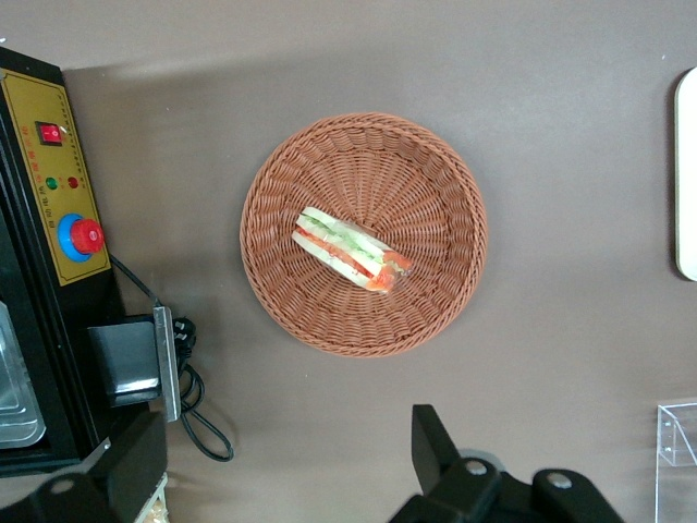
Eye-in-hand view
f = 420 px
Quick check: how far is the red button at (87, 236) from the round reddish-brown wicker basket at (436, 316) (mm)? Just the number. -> 438
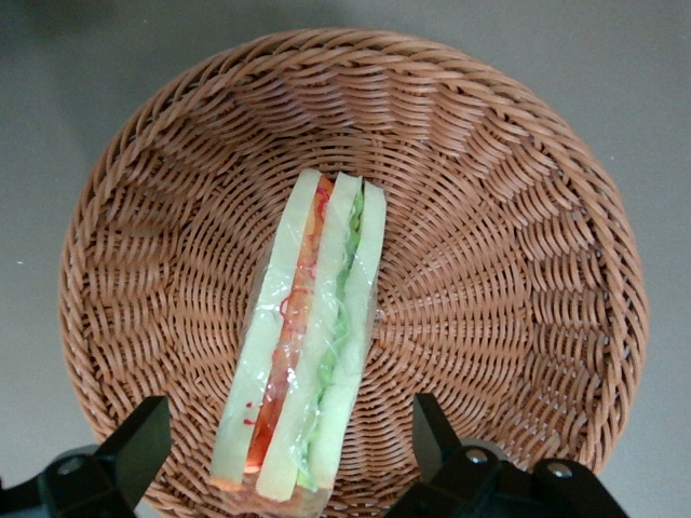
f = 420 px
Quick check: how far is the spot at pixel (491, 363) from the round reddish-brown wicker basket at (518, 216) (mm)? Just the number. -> 86
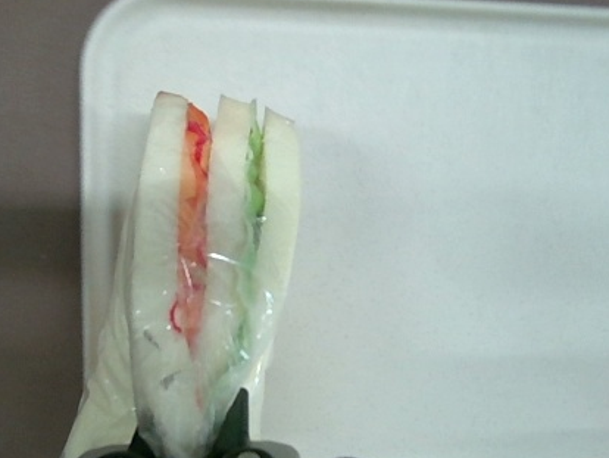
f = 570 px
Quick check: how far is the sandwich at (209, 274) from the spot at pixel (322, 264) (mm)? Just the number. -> 113
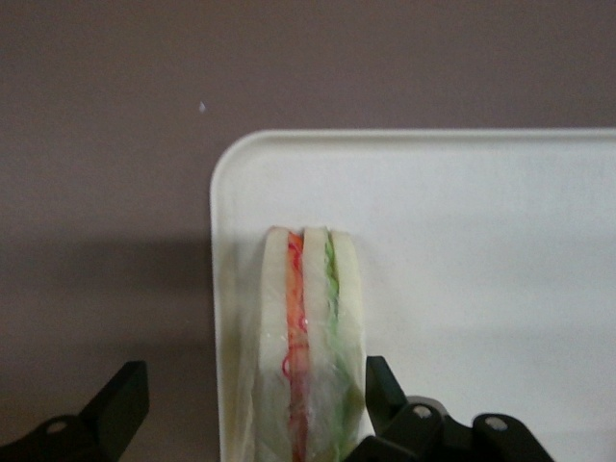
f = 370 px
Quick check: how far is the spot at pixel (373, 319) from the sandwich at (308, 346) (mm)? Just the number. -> 82
